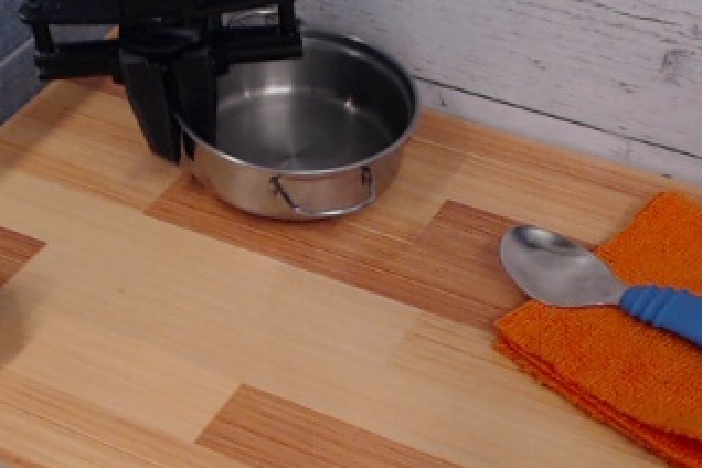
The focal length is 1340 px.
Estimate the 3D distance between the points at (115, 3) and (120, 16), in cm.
0.5
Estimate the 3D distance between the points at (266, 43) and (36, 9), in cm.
8.5
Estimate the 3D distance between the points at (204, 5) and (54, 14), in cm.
5.5
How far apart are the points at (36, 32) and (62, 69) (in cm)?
1.7
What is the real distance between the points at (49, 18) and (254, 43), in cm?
7.6
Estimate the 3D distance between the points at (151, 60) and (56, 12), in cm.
3.9
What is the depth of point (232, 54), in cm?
51.4
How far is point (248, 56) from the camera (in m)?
0.515
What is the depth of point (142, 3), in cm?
48.6
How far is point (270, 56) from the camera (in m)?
0.516
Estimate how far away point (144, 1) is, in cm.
48.6
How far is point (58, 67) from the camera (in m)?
0.509
